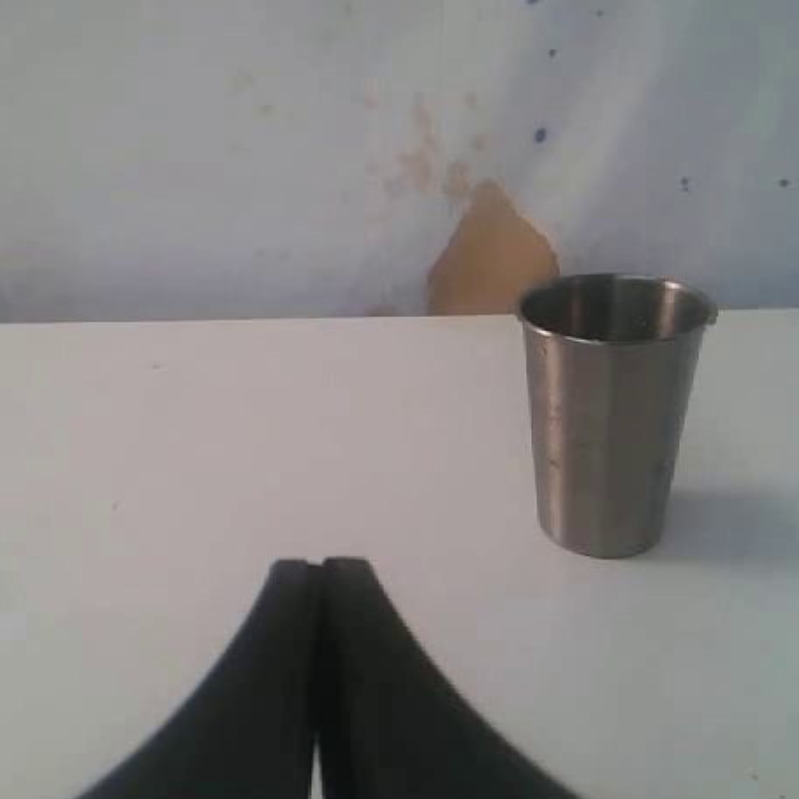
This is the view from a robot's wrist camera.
Q: What's your best estimate of how long the steel tumbler @ (611, 416) is? Roughly is fine.
A: 5 inches
Q: open gripper how much for the steel tumbler @ (611, 416)? Roughly is fine.
A: 3 inches
Q: Say the depth of the steel tumbler @ (611, 416). Roughly is fine.
A: 15 inches
